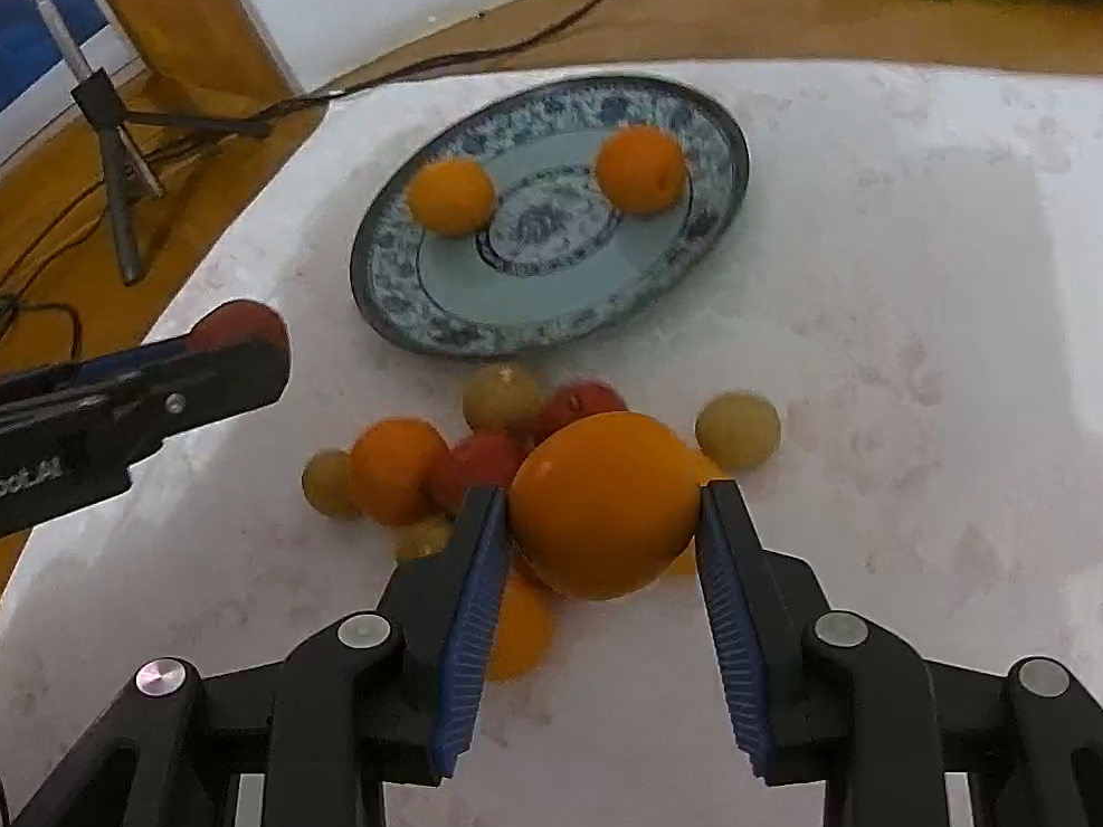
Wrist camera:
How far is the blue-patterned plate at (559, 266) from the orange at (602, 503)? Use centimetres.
17.5 cm
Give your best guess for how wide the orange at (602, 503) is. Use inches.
1.3 in
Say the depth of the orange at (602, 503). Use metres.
0.107 m
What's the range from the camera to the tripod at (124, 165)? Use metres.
0.406 m
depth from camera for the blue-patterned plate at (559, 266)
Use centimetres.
27.3 cm
